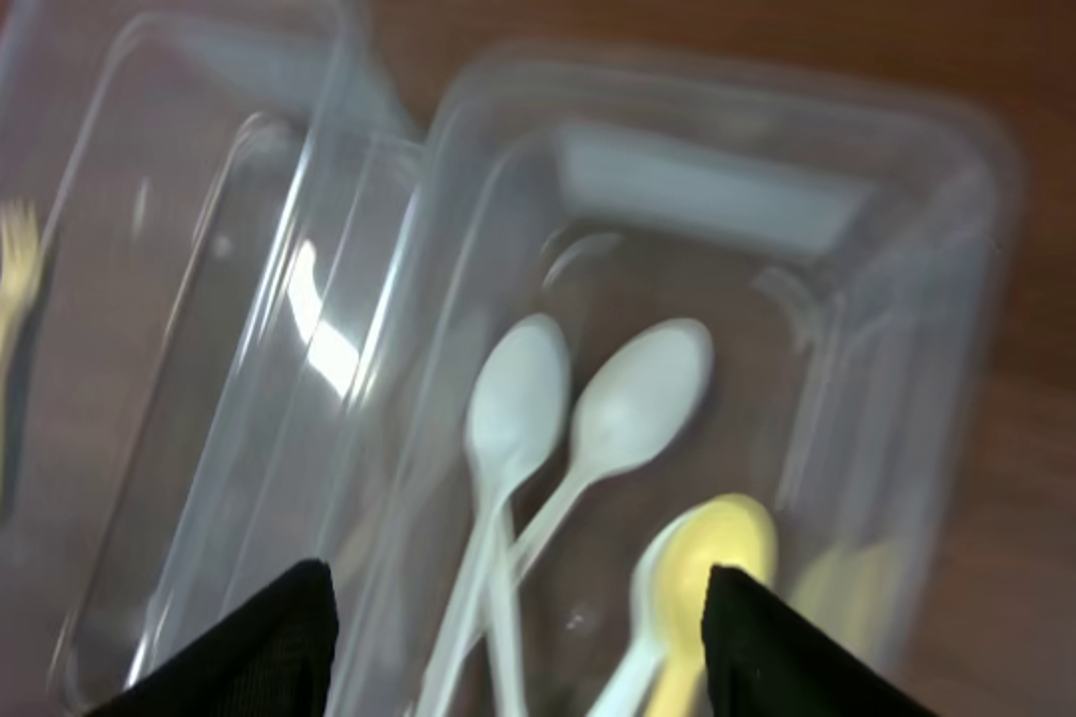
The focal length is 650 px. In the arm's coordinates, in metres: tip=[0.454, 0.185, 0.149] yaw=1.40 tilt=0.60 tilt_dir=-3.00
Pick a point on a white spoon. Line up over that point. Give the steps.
White spoon: pixel (517, 409)
Where the gripper would land: (603, 503)
Offset right in the image ≈ -0.029 m
Offset up in the image ≈ 0.035 m
Image right, in the arm's axes = (cos(yaw), sin(yaw)) = (cos(1.40), sin(1.40)) = (0.170, 0.985)
Image up, in the arm's axes = (-sin(yaw), cos(yaw)) = (-0.985, 0.170)
Move = offset right · image right + offset up · image up = -0.029 · (0.170, 0.985) + 0.035 · (-0.985, 0.170) = (-0.039, -0.023) m
Goal = tip + move = (0.454, 0.185) + (-0.039, -0.023) = (0.415, 0.162) m
Distance to move = √((-0.039)² + (-0.023)²) = 0.045 m
Lined up to begin with (within 0.02 m)? 0.045 ≥ 0.02, so no
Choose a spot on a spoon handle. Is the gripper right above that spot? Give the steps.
Spoon handle: pixel (544, 524)
Where the gripper would land: (603, 503)
Offset right in the image ≈ -0.022 m
Offset up in the image ≈ -0.008 m
Image right, in the arm's axes = (cos(yaw), sin(yaw)) = (cos(1.40), sin(1.40)) = (0.170, 0.985)
Image up, in the arm's axes = (-sin(yaw), cos(yaw)) = (-0.985, 0.170)
Move = offset right · image right + offset up · image up = -0.022 · (0.170, 0.985) + (-0.008) · (-0.985, 0.170) = (0.004, -0.023) m
Goal = tip + move = (0.454, 0.185) + (0.004, -0.023) = (0.458, 0.162) m
Distance to move = √(0.004² + (-0.023)²) = 0.023 m
Lined up (within 0.02 m)? 0.023 ≥ 0.02, so no
